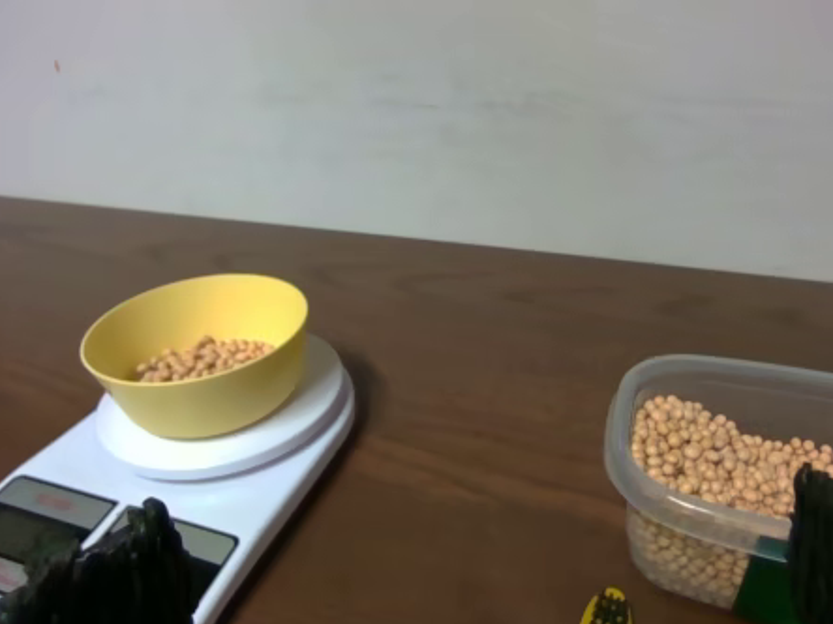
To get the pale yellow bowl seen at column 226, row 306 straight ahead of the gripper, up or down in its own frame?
down
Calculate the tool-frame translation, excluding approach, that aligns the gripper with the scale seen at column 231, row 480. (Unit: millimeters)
125 millimeters left, 130 millimeters down
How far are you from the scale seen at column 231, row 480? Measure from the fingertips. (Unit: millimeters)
258 millimeters
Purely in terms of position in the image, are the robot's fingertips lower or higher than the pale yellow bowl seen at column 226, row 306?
lower
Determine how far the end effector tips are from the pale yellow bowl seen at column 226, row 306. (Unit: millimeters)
333 millimeters
